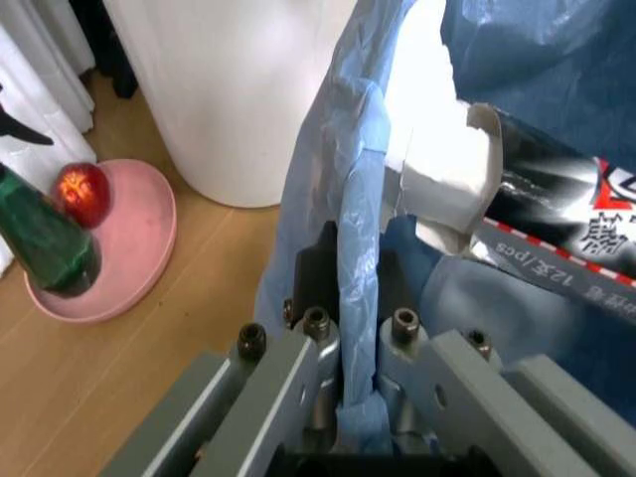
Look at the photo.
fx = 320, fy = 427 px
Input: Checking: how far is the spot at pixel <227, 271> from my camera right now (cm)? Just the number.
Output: 48.9
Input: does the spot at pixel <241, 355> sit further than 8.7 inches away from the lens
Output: no
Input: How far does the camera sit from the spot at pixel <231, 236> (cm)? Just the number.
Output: 51.3
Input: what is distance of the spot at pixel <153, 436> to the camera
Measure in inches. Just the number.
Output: 2.6
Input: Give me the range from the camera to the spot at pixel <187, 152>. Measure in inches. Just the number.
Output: 18.6
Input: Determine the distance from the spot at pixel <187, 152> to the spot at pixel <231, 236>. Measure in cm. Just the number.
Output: 11.5
